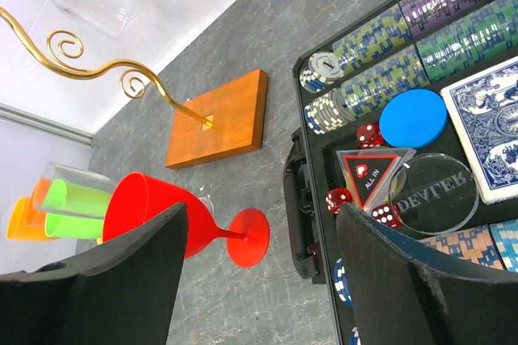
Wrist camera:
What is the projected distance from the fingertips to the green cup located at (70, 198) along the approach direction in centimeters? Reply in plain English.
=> Roughly 11.3 centimeters.
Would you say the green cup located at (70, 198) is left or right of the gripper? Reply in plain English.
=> Left.
